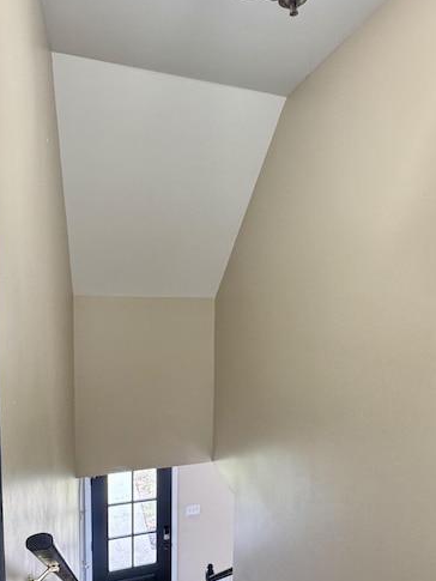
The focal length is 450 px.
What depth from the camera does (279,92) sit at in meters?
2.31

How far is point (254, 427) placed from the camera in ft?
9.09

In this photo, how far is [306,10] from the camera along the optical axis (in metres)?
1.66

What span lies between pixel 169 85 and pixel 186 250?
1.11 metres

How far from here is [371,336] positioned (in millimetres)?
1593

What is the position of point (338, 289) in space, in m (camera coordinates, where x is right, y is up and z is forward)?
(0.49, 0.00, 1.81)

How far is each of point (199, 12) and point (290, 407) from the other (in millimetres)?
1730

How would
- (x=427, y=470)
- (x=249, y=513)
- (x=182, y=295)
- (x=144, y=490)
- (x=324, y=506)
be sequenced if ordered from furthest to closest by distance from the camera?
(x=144, y=490)
(x=182, y=295)
(x=249, y=513)
(x=324, y=506)
(x=427, y=470)

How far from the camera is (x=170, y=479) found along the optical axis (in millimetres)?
4904

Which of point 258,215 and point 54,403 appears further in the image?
point 258,215

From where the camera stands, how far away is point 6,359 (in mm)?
983

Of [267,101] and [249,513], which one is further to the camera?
[249,513]

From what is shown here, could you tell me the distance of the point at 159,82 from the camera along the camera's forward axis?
219cm

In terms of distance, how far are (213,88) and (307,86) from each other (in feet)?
1.47

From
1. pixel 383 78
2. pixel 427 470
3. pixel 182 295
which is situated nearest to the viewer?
pixel 427 470

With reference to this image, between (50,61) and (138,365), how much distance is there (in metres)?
2.11

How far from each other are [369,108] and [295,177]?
1.95 ft

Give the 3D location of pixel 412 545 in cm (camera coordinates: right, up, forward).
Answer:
(62, -82, 136)

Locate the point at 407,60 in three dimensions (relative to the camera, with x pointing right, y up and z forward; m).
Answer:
(0.61, 0.72, 1.47)

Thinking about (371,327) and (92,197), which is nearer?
(371,327)

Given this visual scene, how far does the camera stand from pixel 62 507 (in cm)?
231

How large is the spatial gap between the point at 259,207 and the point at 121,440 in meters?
2.06

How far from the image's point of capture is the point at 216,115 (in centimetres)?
236
